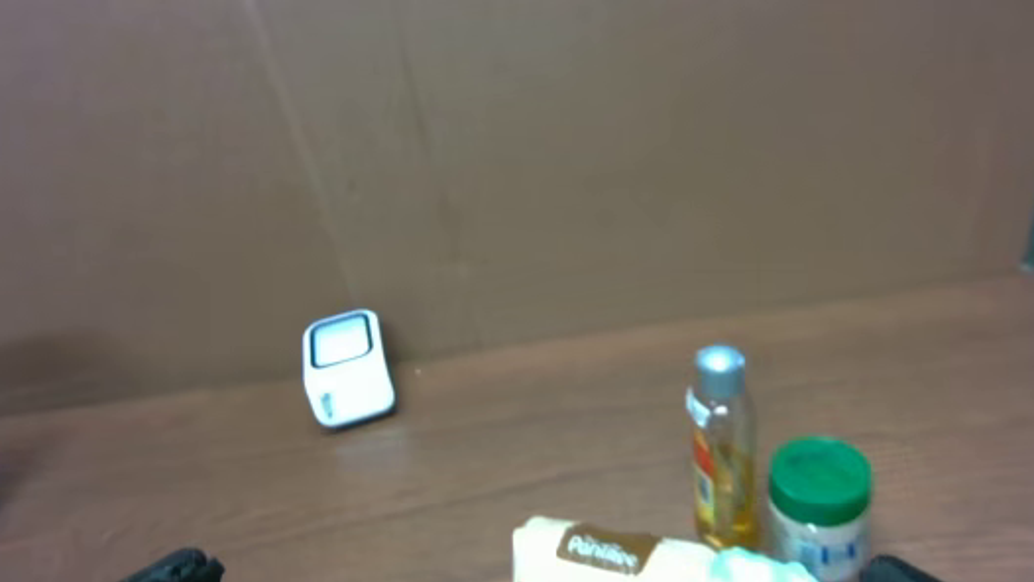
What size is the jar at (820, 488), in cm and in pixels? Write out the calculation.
Actual size ≈ 9.8 cm
Edge pixels: (820, 437), (820, 581)
Apparent size = 581 − 437 = 144 px
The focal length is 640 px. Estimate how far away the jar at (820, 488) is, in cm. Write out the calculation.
Distance from the camera = focal length × actual size ÷ apparent size = 640 × 9.8 ÷ 144 = 43.6 cm
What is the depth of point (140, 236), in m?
0.773
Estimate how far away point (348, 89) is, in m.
0.669
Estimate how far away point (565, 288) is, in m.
0.782
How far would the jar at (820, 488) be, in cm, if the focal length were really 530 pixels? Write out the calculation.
Distance from the camera = focal length × actual size ÷ apparent size = 530 × 9.8 ÷ 144 = 36.1 cm
